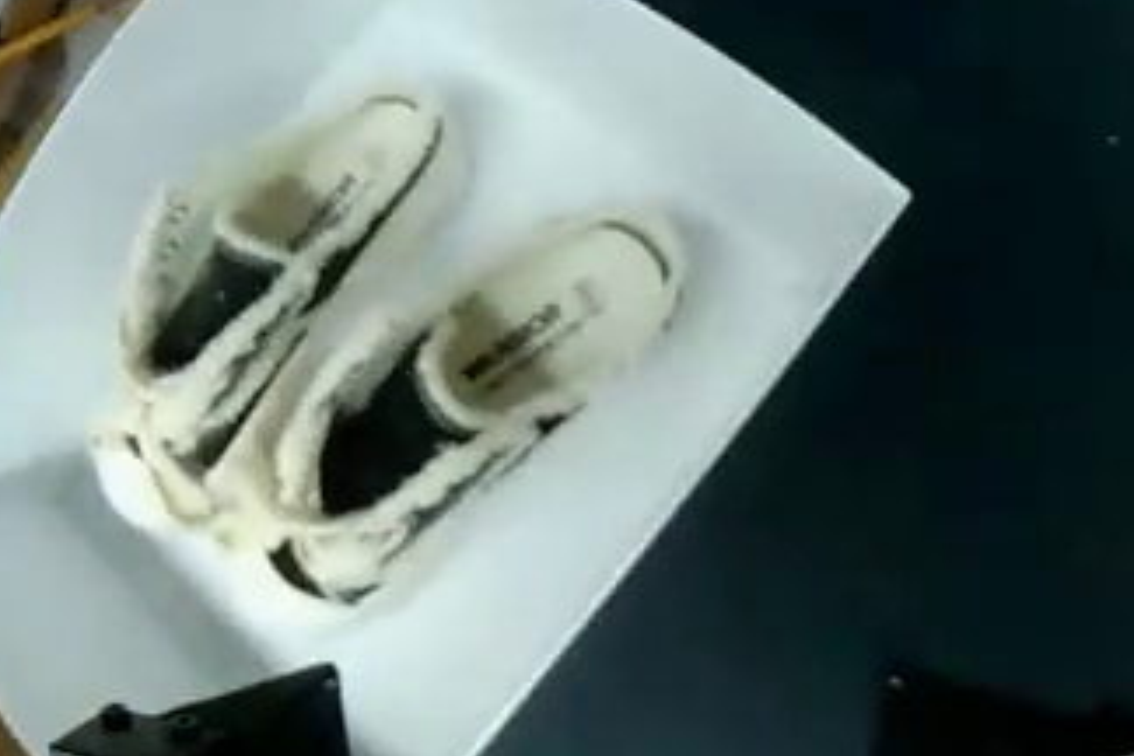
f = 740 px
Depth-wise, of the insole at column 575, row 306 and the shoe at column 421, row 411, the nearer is the shoe.
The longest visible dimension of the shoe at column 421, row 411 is 195 mm.
